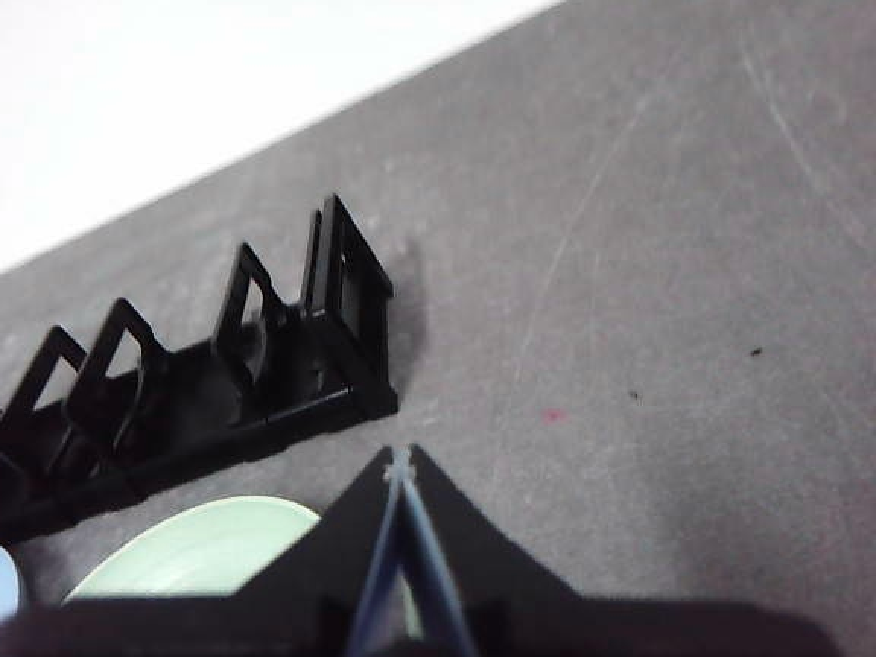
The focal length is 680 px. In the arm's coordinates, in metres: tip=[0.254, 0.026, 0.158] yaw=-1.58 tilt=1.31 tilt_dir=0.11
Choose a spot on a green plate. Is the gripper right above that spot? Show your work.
Green plate: at (215, 545)
Spot straight below the gripper: below the image
Offset right in the image ≈ -0.153 m
Offset up in the image ≈ 0.109 m
Image right, in the arm's axes = (cos(yaw), sin(yaw)) = (cos(-1.58), sin(-1.58)) = (-0.009, -1.000)
Image up, in the arm's axes = (-sin(yaw), cos(yaw)) = (1.000, -0.009)
Move = offset right × image right + offset up × image up = -0.153 × (-0.009, -1.000) + 0.109 × (1.000, -0.009) = (0.110, 0.152) m
New position = tip + move = (0.254, 0.026) + (0.110, 0.152) = (0.364, 0.178) m
Length of the move = √(0.110² + 0.152²) = 0.188 m
Lined up (within 0.02 m)? 0.188 ≥ 0.02, so no
